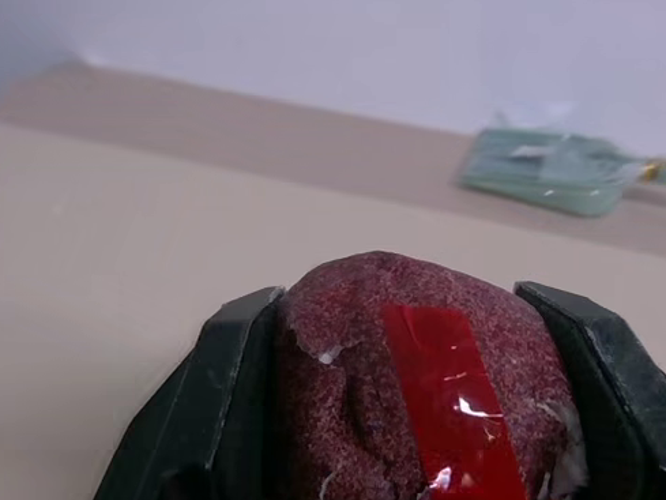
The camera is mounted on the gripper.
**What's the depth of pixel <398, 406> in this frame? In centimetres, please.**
6 cm

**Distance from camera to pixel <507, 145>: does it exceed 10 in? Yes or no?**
Yes

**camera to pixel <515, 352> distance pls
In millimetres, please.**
71 mm

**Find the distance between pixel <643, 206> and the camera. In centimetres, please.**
43 cm

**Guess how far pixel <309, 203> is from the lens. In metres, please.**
0.35 m

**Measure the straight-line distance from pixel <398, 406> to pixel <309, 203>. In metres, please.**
0.29 m

